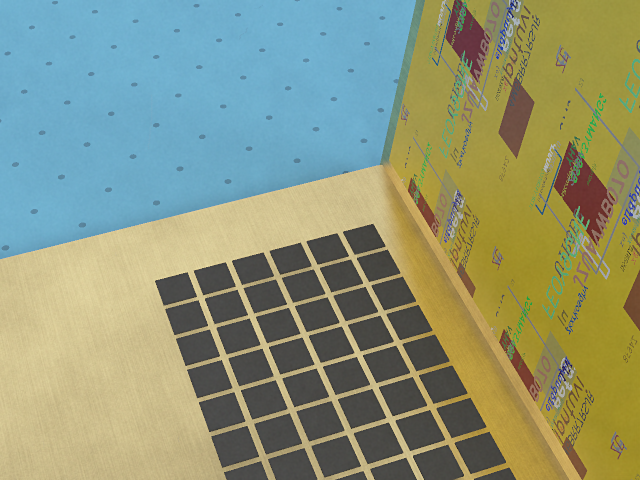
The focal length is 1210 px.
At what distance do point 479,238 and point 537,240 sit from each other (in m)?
0.05

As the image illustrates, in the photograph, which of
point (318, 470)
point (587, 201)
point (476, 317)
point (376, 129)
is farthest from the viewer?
point (376, 129)

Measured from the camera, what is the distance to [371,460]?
50.2 cm

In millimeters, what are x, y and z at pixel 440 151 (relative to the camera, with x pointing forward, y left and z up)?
(565, -56, 41)

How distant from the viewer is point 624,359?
0.45 meters

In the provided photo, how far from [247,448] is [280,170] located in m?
0.19

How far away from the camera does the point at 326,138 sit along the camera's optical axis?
2.183ft

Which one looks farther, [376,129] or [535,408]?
[376,129]

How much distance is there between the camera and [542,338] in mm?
500

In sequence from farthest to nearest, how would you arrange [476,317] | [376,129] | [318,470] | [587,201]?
[376,129], [476,317], [318,470], [587,201]

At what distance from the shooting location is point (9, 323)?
0.56m

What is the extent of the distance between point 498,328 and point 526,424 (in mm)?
45

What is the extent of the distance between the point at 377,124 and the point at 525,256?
19.1 centimetres

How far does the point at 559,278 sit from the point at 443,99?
11.5 centimetres

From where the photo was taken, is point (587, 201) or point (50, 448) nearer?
point (587, 201)

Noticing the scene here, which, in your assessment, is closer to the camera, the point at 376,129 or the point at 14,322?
the point at 14,322

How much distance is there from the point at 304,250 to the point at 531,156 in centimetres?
14.1

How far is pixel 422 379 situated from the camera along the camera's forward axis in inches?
20.94

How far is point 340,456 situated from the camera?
19.84 inches

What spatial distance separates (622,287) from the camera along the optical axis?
44.1 cm

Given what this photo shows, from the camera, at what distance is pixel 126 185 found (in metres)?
0.64

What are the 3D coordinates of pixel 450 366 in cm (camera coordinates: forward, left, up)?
(53.7, -5.8, -5.6)

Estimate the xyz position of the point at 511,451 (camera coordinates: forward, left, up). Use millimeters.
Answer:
(506, -80, -88)
